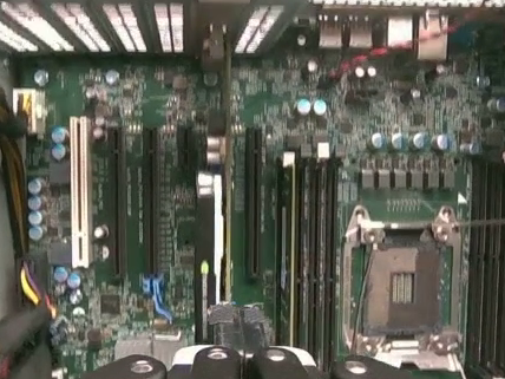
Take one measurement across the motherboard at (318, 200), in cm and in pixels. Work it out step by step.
Physical size ≈ 28.1 cm
Edge pixels: (30, 205), (488, 198)
Apparent size = √((488 − 30)² + (205 − 198)²) = 458 px
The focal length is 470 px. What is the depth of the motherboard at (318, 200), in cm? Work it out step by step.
Distance = focal length × physical size ÷ apparent size = 470 × 28.1 ÷ 458 = 28.8 cm
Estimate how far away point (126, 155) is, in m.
0.28
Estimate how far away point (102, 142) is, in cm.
27.7
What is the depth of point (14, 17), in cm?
19.5
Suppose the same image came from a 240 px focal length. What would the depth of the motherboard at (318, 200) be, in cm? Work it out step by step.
Distance = focal length × physical size ÷ apparent size = 240 × 28.1 ÷ 458 = 14.7 cm
